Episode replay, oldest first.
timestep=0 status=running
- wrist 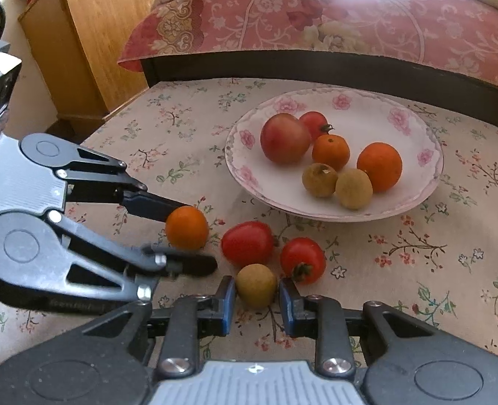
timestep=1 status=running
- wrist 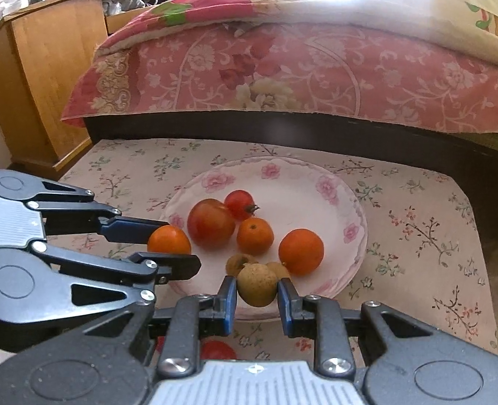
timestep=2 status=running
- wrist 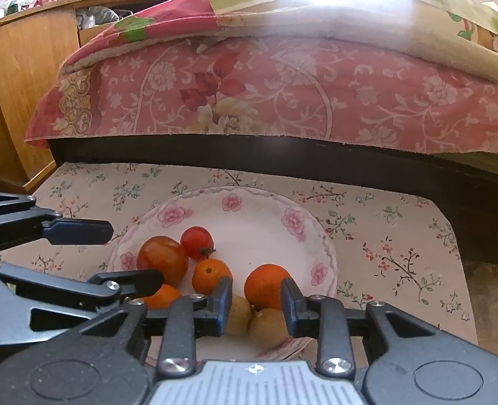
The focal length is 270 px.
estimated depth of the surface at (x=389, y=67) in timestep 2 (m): 0.24
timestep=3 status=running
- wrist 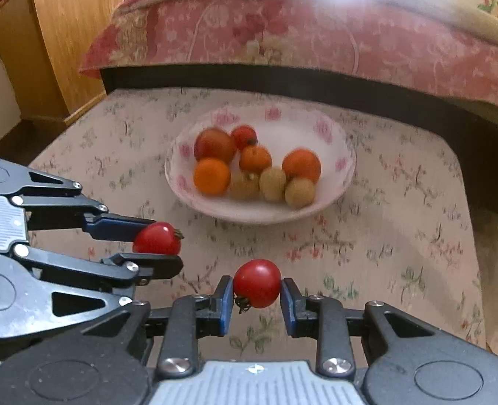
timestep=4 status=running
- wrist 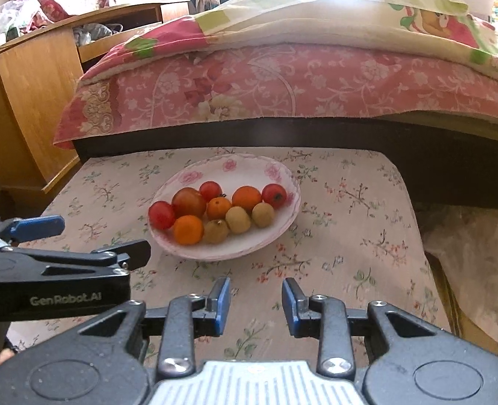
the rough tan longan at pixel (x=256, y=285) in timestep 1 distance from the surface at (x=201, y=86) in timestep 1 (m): 0.30
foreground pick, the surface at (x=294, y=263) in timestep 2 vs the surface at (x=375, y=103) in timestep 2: surface at (x=294, y=263) in timestep 2
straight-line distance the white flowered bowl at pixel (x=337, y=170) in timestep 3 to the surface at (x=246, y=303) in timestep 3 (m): 0.16
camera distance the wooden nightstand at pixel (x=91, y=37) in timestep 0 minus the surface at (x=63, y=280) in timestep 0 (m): 0.51
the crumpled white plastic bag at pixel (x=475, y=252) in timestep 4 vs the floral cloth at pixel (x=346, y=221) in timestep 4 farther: crumpled white plastic bag
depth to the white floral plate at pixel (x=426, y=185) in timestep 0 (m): 0.16
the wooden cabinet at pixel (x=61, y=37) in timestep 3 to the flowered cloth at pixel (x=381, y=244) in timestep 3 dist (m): 0.94
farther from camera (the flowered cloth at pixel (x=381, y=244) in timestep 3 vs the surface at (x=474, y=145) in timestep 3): surface at (x=474, y=145) in timestep 3
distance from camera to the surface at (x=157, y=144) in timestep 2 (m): 0.35
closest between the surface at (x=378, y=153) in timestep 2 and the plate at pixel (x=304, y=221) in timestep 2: plate at pixel (x=304, y=221) in timestep 2
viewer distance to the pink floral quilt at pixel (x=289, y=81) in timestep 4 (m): 0.38
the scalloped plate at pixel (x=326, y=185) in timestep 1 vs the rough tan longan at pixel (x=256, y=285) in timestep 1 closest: rough tan longan
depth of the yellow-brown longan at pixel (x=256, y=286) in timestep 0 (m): 0.15
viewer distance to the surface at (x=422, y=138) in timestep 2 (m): 0.25
